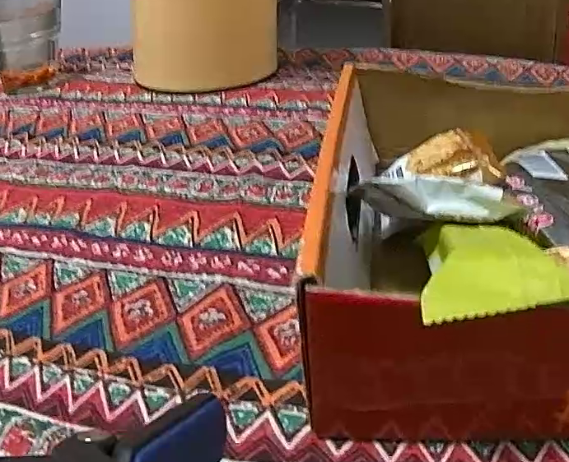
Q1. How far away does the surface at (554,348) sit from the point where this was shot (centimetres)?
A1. roughly 17 centimetres

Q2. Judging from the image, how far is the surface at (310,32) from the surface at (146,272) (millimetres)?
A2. roughly 3680 millimetres

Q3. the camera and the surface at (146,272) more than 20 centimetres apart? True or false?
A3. true

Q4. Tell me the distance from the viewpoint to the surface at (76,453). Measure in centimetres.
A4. roughly 9 centimetres

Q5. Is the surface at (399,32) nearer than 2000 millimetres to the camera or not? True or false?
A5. true

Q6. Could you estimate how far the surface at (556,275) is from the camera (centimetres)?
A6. roughly 17 centimetres

